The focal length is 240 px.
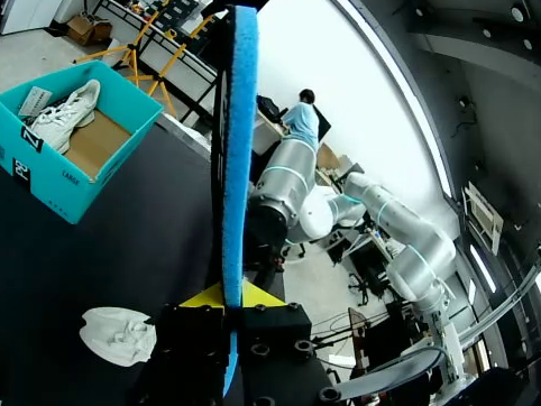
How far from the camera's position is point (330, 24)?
7.625 ft

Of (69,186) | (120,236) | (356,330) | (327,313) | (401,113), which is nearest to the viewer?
(69,186)

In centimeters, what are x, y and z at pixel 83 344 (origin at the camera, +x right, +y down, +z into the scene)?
(-30.2, 25.2, 25.3)

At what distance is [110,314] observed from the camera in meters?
0.30

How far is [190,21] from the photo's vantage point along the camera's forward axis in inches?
81.11

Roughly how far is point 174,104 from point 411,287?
10.370 feet

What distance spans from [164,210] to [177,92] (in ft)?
9.54

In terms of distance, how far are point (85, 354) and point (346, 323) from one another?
10.434ft

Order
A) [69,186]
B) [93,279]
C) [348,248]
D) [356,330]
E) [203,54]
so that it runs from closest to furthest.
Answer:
1. [69,186]
2. [93,279]
3. [356,330]
4. [203,54]
5. [348,248]

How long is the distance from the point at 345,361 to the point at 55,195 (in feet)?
9.78

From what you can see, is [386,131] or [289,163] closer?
[289,163]

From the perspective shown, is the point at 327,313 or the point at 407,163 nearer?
the point at 327,313

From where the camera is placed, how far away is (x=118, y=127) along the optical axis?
0.61m

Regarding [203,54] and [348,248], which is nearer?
[203,54]

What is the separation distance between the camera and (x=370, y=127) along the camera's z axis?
10.605 ft

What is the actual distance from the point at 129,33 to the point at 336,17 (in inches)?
108.06

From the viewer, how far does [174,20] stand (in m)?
1.88

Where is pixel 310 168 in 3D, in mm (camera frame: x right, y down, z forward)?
(84, -70, 487)

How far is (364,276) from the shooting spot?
153.56 inches

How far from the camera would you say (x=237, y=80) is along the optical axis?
0.170 feet

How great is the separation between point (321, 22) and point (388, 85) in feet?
4.27

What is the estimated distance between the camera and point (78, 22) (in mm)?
1466

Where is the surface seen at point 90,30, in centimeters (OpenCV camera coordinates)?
(-206.7, -207.5, 163.0)
